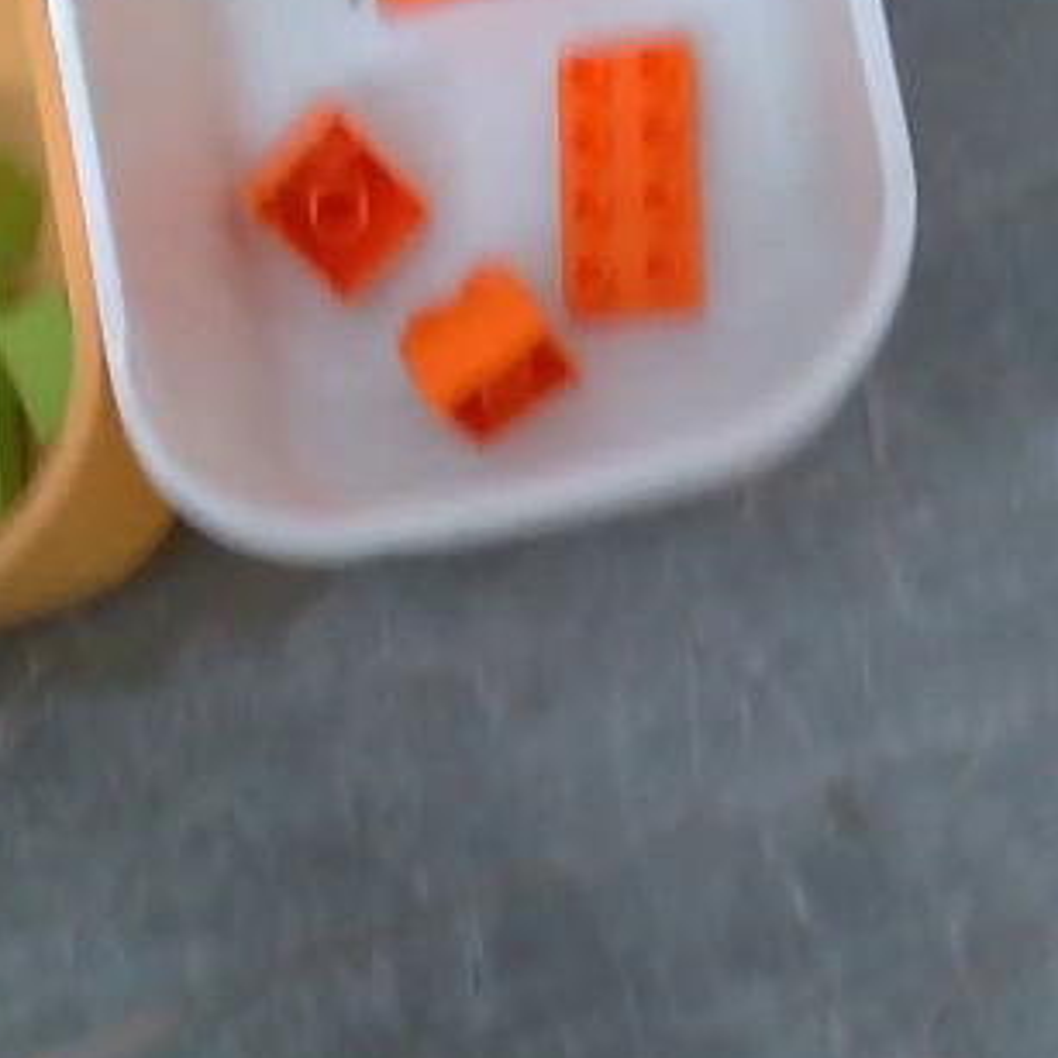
[request] Making a two-panel strip of the orange two-by-four brick at [325, 187] and the orange lego at [632, 187] arranged as they are in the photo, which panel goes on the right, the orange two-by-four brick at [325, 187] or the orange lego at [632, 187]?
[reply] the orange lego
[request] If the image is cropped to the columns between its right edge and the orange lego at [632, 187]'s center, is the orange two-by-four brick at [325, 187]'s center inside the crop?
[reply] no
